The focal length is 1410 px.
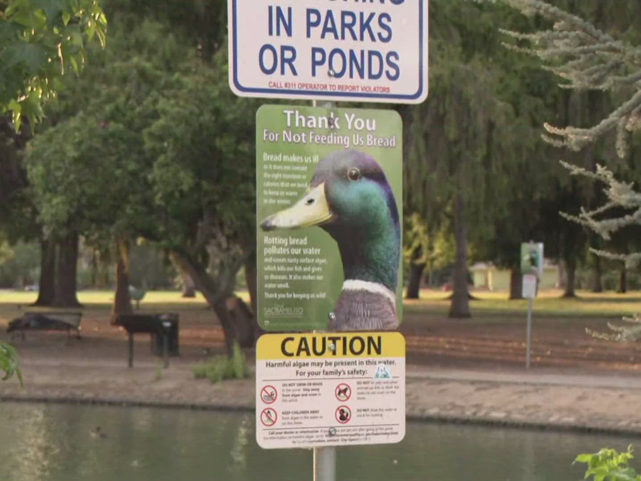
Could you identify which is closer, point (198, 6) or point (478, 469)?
point (478, 469)

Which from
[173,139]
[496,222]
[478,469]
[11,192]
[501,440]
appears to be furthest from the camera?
[496,222]

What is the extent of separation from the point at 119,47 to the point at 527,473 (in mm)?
15938

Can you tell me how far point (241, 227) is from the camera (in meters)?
25.5

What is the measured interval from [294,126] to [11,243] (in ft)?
157

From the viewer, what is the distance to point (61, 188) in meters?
25.1

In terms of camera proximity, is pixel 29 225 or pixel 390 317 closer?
pixel 390 317

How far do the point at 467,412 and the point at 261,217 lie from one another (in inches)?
630

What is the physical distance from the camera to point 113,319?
40.6m

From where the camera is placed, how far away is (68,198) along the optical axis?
25.1 metres

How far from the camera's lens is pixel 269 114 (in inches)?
170

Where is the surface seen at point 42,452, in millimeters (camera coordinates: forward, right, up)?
(16110, -3180, -2425)

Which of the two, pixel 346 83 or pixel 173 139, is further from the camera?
pixel 173 139

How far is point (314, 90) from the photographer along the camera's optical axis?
14.5ft

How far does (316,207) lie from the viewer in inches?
169

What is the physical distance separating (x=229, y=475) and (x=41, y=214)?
12739mm

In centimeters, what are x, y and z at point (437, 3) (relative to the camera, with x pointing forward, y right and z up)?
(3003, 250, 504)

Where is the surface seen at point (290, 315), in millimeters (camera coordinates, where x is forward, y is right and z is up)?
(4269, -91, -226)

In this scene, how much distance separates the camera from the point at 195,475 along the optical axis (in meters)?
14.3

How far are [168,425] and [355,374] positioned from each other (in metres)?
14.8

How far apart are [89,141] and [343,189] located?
21345 mm

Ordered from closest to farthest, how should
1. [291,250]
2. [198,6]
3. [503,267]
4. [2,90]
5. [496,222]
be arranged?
[291,250]
[2,90]
[198,6]
[496,222]
[503,267]

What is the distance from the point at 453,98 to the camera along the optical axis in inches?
1163
